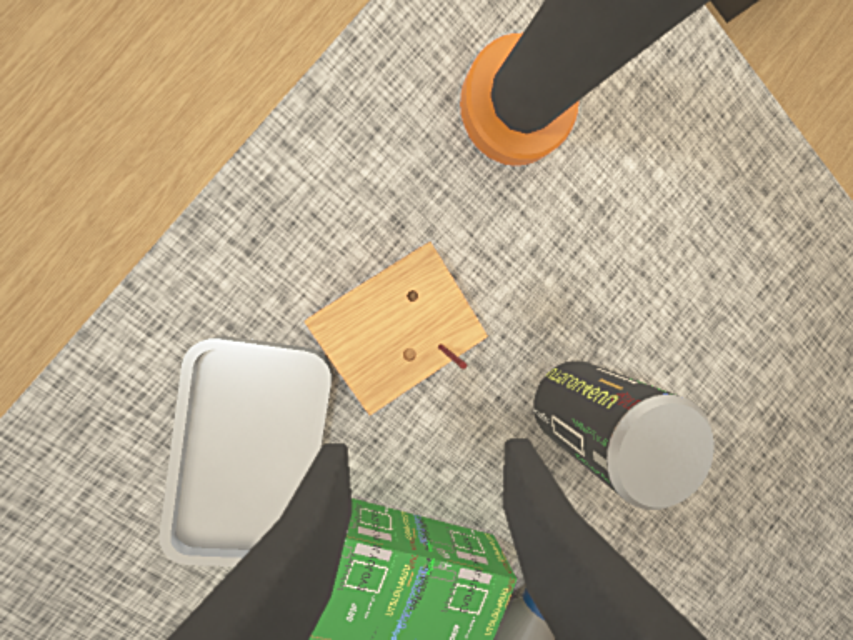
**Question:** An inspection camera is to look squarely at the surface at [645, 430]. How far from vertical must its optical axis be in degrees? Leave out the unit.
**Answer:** 0

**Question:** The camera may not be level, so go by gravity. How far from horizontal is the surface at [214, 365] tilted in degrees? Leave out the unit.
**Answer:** 0

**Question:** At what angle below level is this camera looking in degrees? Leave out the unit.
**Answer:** 79

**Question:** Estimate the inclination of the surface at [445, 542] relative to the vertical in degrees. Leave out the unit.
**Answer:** 0

